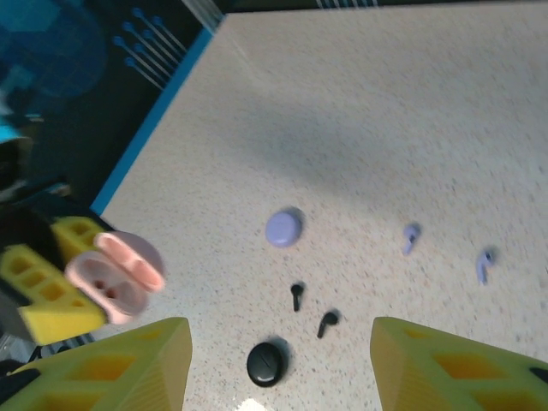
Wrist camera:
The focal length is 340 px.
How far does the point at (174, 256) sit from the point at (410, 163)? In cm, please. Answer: Close to 38.3 centimeters.
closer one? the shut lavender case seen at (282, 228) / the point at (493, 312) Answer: The closer one is the point at (493, 312).
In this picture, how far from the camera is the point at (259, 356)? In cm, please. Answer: Approximately 38.5 centimeters.
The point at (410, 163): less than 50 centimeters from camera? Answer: Yes
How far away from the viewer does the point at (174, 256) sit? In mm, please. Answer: That's 548 millimeters.
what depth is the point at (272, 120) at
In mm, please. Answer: It's roughly 555 millimeters from the lens.
